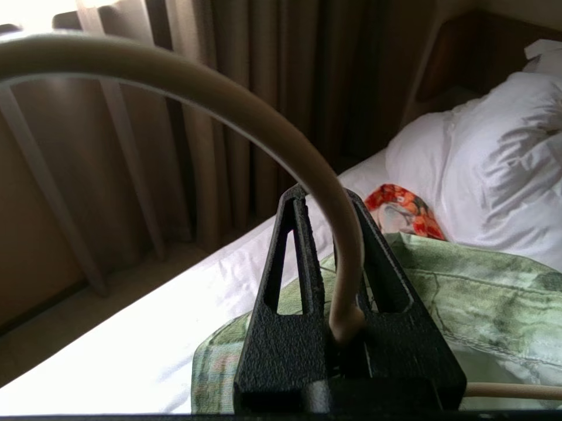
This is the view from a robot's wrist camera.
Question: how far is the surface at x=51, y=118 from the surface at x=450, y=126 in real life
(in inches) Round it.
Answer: About 53 in

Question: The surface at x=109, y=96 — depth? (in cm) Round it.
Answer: About 140 cm

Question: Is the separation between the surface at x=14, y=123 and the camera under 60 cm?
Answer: No

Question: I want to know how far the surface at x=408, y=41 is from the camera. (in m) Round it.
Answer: About 1.78 m

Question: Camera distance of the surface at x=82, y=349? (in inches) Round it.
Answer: About 33 in

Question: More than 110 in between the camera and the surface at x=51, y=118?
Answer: No

